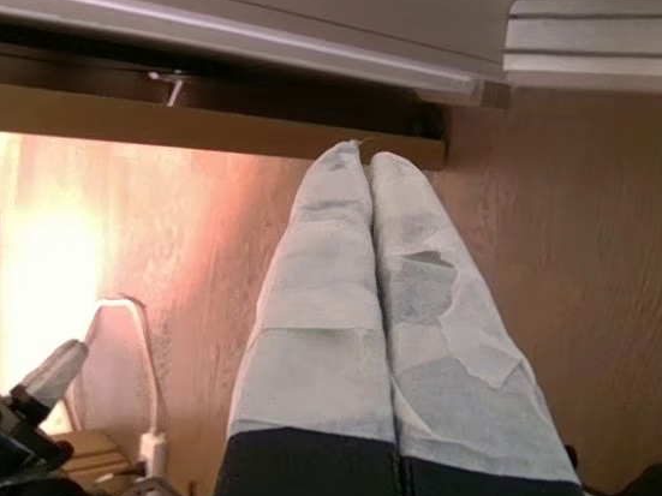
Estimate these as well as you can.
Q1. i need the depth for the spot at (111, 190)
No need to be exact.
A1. 190 centimeters

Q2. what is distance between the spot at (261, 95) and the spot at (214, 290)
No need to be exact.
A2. 67 centimeters

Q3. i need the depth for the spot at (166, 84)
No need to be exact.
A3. 86 centimeters

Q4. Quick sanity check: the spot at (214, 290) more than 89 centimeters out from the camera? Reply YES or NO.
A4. YES

